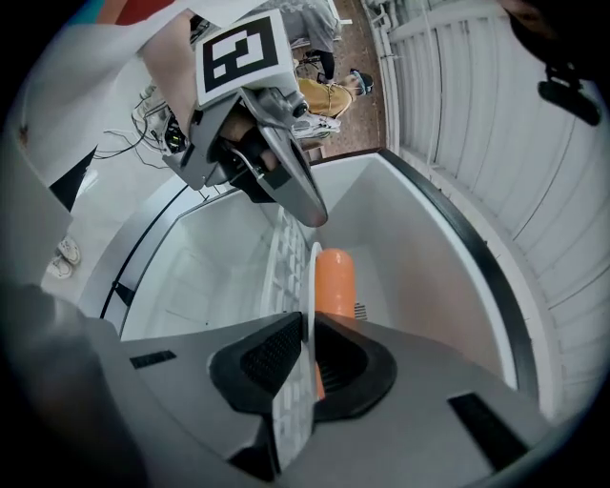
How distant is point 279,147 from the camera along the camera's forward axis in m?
0.110

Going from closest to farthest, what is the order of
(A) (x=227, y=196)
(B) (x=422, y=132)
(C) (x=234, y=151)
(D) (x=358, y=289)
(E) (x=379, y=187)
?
(C) (x=234, y=151)
(E) (x=379, y=187)
(A) (x=227, y=196)
(D) (x=358, y=289)
(B) (x=422, y=132)

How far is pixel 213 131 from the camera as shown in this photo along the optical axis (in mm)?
87

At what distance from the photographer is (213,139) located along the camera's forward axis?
92 mm

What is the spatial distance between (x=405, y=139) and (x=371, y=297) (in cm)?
319.5

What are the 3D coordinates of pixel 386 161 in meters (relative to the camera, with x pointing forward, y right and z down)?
(0.158, 0.104, -0.104)

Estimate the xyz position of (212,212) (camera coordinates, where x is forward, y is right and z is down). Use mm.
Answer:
(244, -180, -58)

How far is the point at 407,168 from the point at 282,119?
150 millimetres

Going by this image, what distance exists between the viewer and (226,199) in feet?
0.741

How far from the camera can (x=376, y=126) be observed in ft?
6.635

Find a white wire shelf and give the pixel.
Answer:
(281, 256)

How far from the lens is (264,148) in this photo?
113 millimetres

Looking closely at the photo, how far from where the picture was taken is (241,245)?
306mm

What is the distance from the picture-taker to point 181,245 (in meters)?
0.265

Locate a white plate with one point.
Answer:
(311, 276)

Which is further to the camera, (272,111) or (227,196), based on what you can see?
(227,196)

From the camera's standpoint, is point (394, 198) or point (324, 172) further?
point (324, 172)

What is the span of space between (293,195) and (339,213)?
13.9 cm

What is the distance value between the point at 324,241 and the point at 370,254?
0.103m
